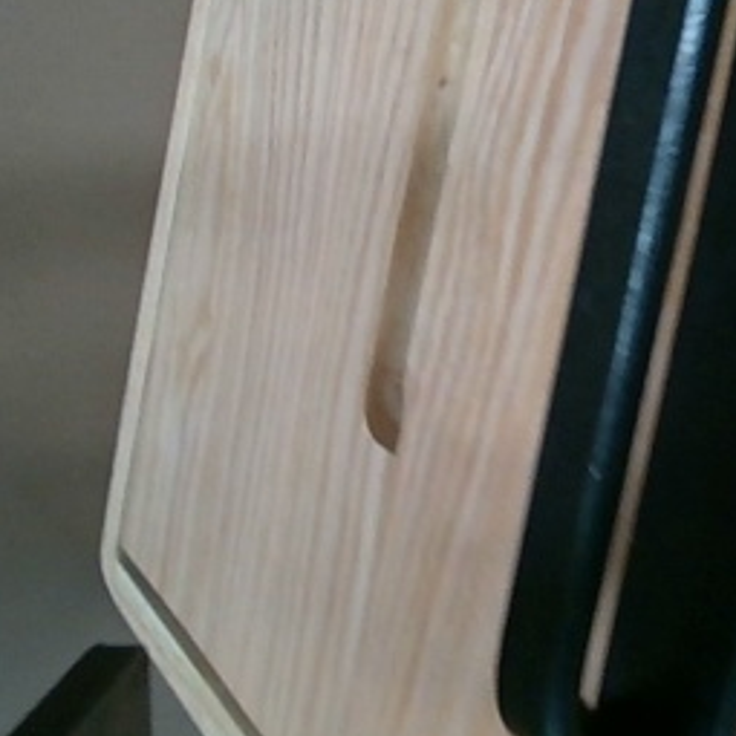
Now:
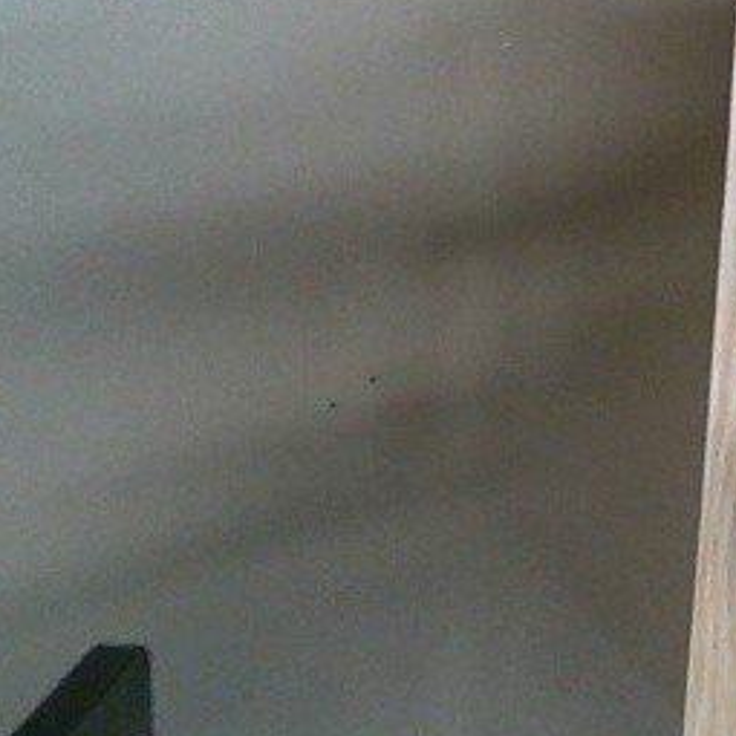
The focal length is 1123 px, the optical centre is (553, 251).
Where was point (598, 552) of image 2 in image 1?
out of view
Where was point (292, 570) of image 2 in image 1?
out of view
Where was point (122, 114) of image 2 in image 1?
out of view
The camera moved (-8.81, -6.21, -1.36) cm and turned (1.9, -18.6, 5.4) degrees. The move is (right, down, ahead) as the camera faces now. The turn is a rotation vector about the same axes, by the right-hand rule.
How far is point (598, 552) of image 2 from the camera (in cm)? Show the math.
In image 1: out of view, so can't triangulate
Depth by eye ≈ 38.8 cm
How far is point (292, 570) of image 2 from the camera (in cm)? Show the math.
In image 1: out of view, so can't triangulate
Depth by eye ≈ 34.5 cm
